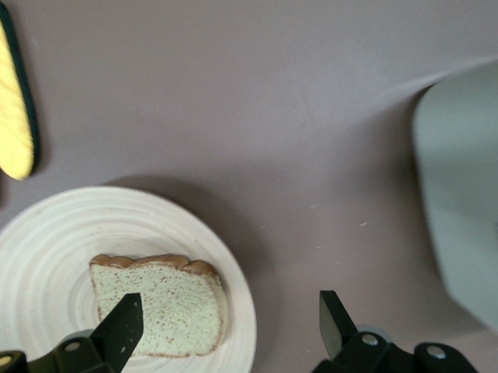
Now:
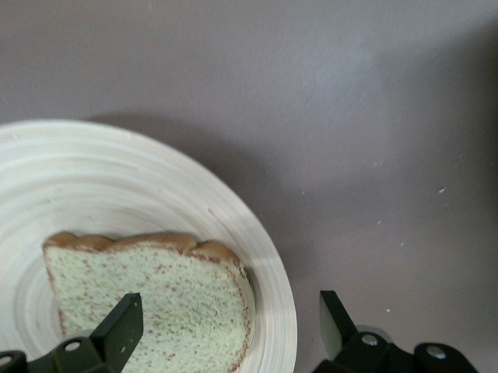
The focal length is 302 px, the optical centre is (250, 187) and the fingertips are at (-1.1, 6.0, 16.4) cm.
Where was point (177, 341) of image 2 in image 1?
[175, 329]
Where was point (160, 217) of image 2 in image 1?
[164, 244]
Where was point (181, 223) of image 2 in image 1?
[178, 248]
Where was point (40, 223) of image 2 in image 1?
[87, 249]
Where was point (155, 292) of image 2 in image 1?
[160, 295]
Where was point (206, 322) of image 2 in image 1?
[194, 316]
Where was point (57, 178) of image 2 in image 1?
[99, 220]
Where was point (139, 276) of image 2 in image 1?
[150, 284]
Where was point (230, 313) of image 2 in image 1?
[209, 309]
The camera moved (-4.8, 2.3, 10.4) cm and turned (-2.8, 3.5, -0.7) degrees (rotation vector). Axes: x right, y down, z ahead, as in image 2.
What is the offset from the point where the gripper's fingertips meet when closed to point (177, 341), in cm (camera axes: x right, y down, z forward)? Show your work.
Same point in image 1: (175, 329)
Lens distortion: small
Without the rotation = (175, 329) rotated by (2.8, -3.5, 0.7) degrees = (155, 313)
Disparity in y = 313 - 341 = -28 px
Pixels from centre = 313 - 187 = 126 px
Depth = (focal length · move down - pixels from centre · move ahead) / disparity = (302 · 2.3 - 126 · 10.4) / (-28) = (694.6 - 1310.4) / (-28) = -615.8 / (-28) = 22.0 cm
Right of the camera = (x - centre x) · depth / focal length = (177 - 250) · 22.0 / 302 = -5.3 cm
Down from the camera = (y - centre y) · depth / focal length = (341 - 187) · 22.0 / 302 = 11.2 cm
Offset = (right, down, depth) - fingertips = (-5.3, 11.2, 22.0) - (-1.1, 6.0, 16.4) = (-4.2, 5.2, 5.6) cm
Between the fingers? no
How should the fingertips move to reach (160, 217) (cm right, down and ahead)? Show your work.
Same point in image 1: (164, 244)
Lens distortion: small
Without the rotation = (164, 244) rotated by (2.8, -3.5, 0.7) degrees = (144, 229)
Disparity in x = 144 - 160 = -16 px
Pixels from centre = 144 - 250 = -106 px
Depth = (focal length · move right - pixels from centre · move ahead) / disparity = (302 · (-4.8) - (-106) · 10.4) / (-16) = (-1449.6 - (-1102.4)) / (-16) = -347.2 / (-16) = 21.7 cm
Right of the camera = (x - centre x) · depth / focal length = (160 - 250) · 21.7 / 302 = -6.5 cm
Down from the camera = (y - centre y) · depth / focal length = (217 - 187) · 21.7 / 302 = 2.2 cm
Offset = (right, down, depth) - fingertips = (-6.5, 2.2, 21.7) - (-1.1, 6.0, 16.4) = (-5.4, -3.8, 5.3) cm
Between the fingers? no
